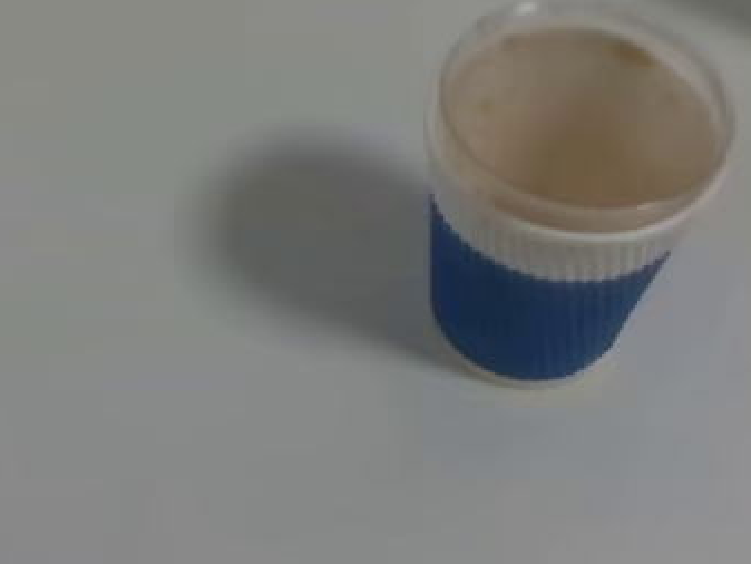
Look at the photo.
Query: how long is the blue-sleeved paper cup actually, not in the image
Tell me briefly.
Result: 108 mm or so.
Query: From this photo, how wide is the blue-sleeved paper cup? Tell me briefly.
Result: Just about 70 mm.
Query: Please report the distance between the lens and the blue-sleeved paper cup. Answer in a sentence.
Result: The depth is 350 mm.
